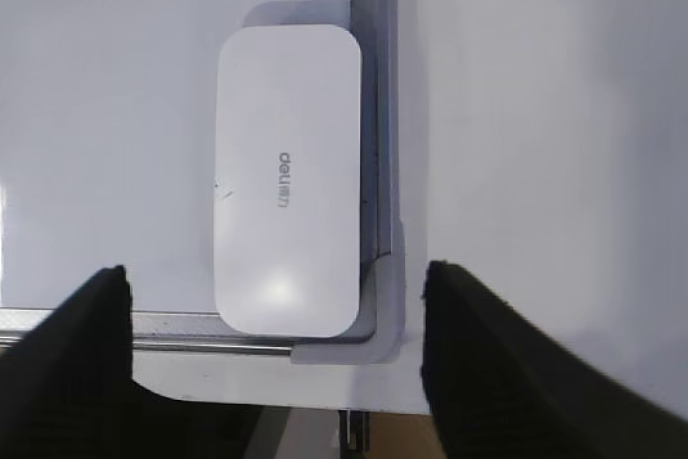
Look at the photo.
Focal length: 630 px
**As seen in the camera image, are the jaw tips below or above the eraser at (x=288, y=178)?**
In the camera image, the jaw tips are below the eraser at (x=288, y=178).

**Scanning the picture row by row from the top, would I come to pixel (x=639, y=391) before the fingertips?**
No.

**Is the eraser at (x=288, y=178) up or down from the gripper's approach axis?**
Move down.

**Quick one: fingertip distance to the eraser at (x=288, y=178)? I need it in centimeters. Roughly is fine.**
14cm from the fingertips.

